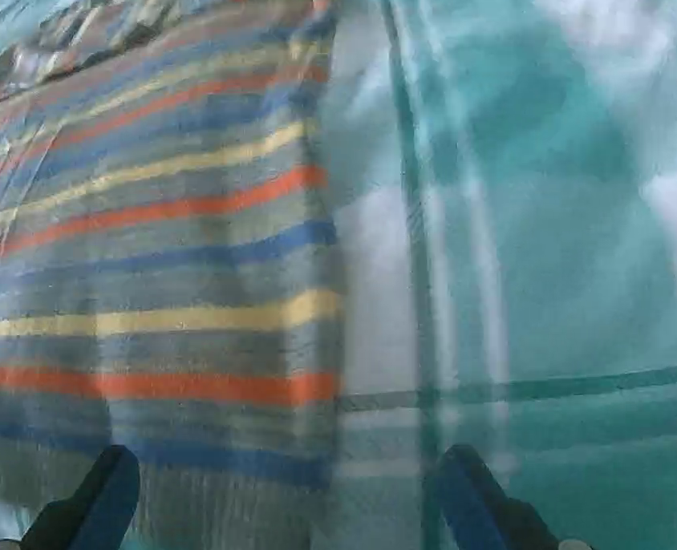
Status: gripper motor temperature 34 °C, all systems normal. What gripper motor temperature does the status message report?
34 °C
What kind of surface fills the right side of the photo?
It is a green and white checked cloth that looks like a bed sheet.
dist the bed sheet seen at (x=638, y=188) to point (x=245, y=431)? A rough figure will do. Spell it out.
Seven inches.
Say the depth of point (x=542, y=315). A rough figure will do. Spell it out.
Six inches.
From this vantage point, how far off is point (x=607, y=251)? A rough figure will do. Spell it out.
Six inches.
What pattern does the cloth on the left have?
Colourful stripes
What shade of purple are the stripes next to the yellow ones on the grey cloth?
None of the stripes are purple; the stripes on the grey cloth are orange, blue and yellow.
